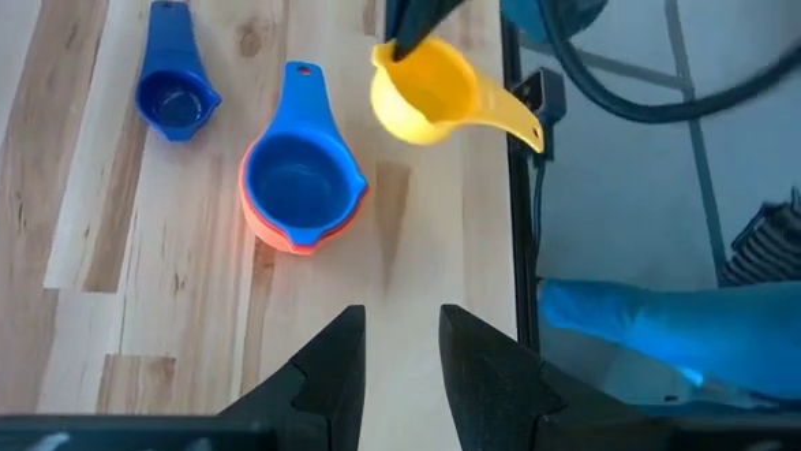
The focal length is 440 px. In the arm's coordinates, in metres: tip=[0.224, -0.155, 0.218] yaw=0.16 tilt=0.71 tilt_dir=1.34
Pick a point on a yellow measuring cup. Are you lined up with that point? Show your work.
Yellow measuring cup: at (433, 94)
Spot straight below the gripper: (285, 367)
Error right in the image ≈ 0.077 m
Error up in the image ≈ 0.173 m
Image right, in the arm's axes = (cos(yaw), sin(yaw)) = (cos(0.16), sin(0.16)) = (0.987, 0.159)
Image up, in the arm's axes = (-sin(yaw), cos(yaw)) = (-0.159, 0.987)
Move = error right × image right + error up × image up = 0.077 × (0.987, 0.159) + 0.173 × (-0.159, 0.987) = (0.048, 0.183) m
New position = tip + move = (0.224, -0.155) + (0.048, 0.183) = (0.272, 0.028) m
Length of the move = √(0.048² + 0.183²) = 0.189 m
Lined up (within 0.02 m)? 0.189 ≥ 0.02, so no
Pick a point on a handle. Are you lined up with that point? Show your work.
Handle: at (502, 111)
Spot straight below the gripper: (285, 367)
Error right in the image ≈ 0.125 m
Error up in the image ≈ 0.165 m
Image right, in the arm's axes = (cos(yaw), sin(yaw)) = (cos(0.16), sin(0.16)) = (0.987, 0.159)
Image up, in the arm's axes = (-sin(yaw), cos(yaw)) = (-0.159, 0.987)
Move = error right × image right + error up × image up = 0.125 × (0.987, 0.159) + 0.165 × (-0.159, 0.987) = (0.097, 0.183) m
New position = tip + move = (0.224, -0.155) + (0.097, 0.183) = (0.321, 0.028) m
Length of the move = √(0.097² + 0.183²) = 0.207 m
Lined up (within 0.02 m)? 0.207 ≥ 0.02, so no
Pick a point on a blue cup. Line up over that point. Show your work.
Blue cup: at (178, 97)
Spot straight below the gripper: (285, 367)
Error right in the image ≈ -0.094 m
Error up in the image ≈ 0.198 m
Image right, in the arm's axes = (cos(yaw), sin(yaw)) = (cos(0.16), sin(0.16)) = (0.987, 0.159)
Image up, in the arm's axes = (-sin(yaw), cos(yaw)) = (-0.159, 0.987)
Move = error right × image right + error up × image up = -0.094 × (0.987, 0.159) + 0.198 × (-0.159, 0.987) = (-0.124, 0.180) m
New position = tip + move = (0.224, -0.155) + (-0.124, 0.180) = (0.100, 0.025) m
Length of the move = √((-0.124)² + 0.180²) = 0.219 m
Lined up to begin with (within 0.02 m)? 0.219 ≥ 0.02, so no
